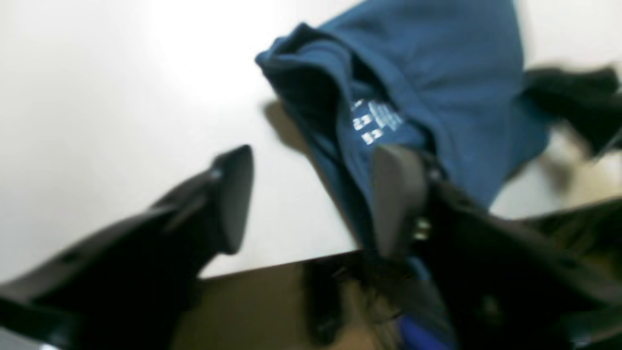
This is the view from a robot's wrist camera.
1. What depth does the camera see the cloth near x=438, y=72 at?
From the viewpoint of this photo, the cloth near x=438, y=72 is 8.6in away.
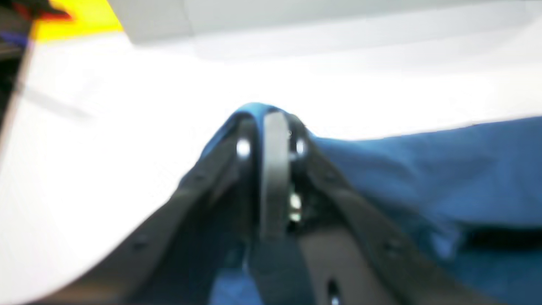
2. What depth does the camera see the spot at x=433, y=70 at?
From the viewpoint of this photo, the spot at x=433, y=70 is 17.7in away.
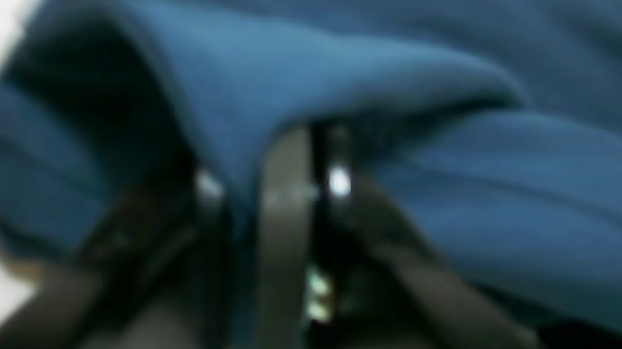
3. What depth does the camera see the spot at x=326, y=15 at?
From the viewpoint of this photo, the spot at x=326, y=15 is 8.0in away.
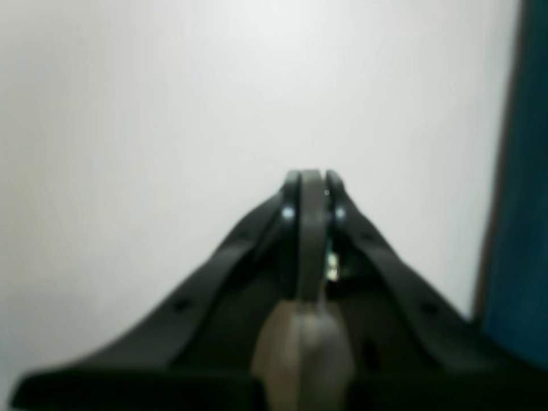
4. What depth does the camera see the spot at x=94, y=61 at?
From the viewpoint of this photo, the spot at x=94, y=61 is 4.6in away.
